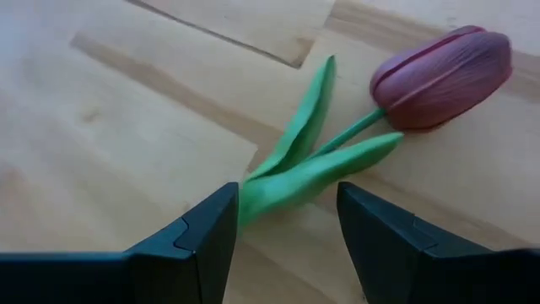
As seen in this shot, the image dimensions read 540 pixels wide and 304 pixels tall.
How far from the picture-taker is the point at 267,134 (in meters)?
0.143

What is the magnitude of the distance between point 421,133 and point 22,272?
0.445 ft

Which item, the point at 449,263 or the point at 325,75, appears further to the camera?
the point at 325,75

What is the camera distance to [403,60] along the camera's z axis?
10.9cm

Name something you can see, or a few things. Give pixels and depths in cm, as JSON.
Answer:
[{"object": "maroon tulip", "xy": [443, 80], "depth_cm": 9.8}]

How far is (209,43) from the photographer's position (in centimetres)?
16.2

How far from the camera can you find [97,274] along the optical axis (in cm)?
3.3

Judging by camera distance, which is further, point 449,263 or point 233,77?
point 233,77

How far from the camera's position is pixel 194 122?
0.510ft

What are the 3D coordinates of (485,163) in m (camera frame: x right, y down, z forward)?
(0.092, 0.006, 0.114)

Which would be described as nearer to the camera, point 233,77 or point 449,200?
point 449,200

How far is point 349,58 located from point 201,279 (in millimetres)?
121

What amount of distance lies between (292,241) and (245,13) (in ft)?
0.419

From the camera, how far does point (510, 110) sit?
11.5cm

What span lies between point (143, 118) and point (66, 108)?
2.52 inches

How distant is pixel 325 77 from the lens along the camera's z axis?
0.429 ft

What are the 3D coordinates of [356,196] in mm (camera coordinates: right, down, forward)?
(29, 15, 90)

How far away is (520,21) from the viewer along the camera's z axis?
0.120 m
